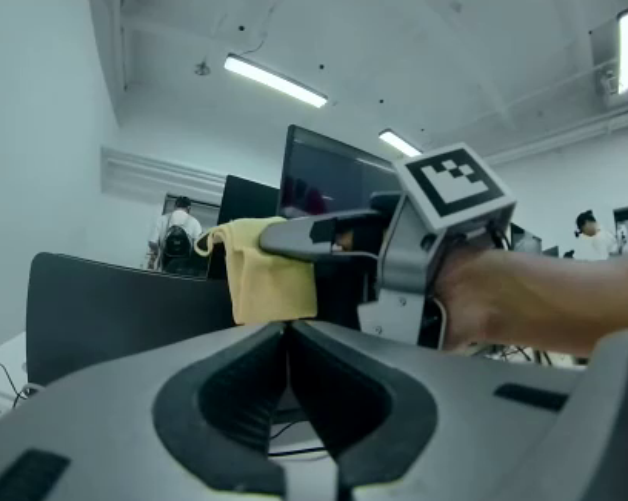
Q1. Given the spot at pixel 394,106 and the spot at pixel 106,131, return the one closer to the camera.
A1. The spot at pixel 106,131.

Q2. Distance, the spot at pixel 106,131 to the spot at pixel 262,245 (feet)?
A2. 10.6 ft.

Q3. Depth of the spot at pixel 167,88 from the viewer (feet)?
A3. 8.1 ft.

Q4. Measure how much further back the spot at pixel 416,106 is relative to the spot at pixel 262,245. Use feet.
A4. 9.2 ft.

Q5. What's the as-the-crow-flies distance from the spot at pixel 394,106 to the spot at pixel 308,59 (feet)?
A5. 5.0 ft.

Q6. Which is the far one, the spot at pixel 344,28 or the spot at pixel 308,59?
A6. The spot at pixel 308,59.

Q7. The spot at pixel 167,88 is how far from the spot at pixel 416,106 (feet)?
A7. 12.6 ft.

